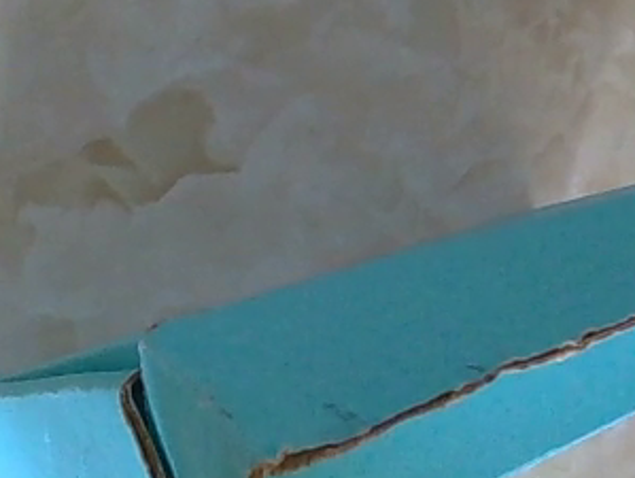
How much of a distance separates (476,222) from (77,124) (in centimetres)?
14.1

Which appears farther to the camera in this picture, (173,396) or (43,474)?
(43,474)

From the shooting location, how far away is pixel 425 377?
0.329ft

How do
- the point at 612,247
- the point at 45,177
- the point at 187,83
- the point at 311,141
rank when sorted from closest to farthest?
the point at 612,247
the point at 45,177
the point at 187,83
the point at 311,141

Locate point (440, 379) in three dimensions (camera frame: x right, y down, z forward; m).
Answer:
(0.014, 0.017, 0.100)

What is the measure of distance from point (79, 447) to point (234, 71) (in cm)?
13.9

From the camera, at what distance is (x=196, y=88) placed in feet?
0.76

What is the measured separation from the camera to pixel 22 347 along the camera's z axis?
20.4 cm

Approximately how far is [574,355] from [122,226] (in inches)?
5.51

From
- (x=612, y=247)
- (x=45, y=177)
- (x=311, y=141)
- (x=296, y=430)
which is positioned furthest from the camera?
(x=311, y=141)

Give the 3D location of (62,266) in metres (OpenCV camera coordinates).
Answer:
(-0.065, 0.007, 0.210)

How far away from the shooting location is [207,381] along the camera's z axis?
96mm

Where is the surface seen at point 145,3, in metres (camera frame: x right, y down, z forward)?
(-0.046, -0.063, 0.223)

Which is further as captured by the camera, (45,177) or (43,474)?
(45,177)

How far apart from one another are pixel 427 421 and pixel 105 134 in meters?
0.15

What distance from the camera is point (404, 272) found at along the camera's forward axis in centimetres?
12.6

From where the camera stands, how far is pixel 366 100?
26.4cm

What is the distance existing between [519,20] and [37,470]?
0.744 feet

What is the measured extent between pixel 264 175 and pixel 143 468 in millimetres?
146

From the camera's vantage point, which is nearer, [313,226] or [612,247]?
[612,247]

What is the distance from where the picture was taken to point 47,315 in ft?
0.68

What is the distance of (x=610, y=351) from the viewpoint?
0.376ft

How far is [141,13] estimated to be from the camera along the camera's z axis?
0.730 feet
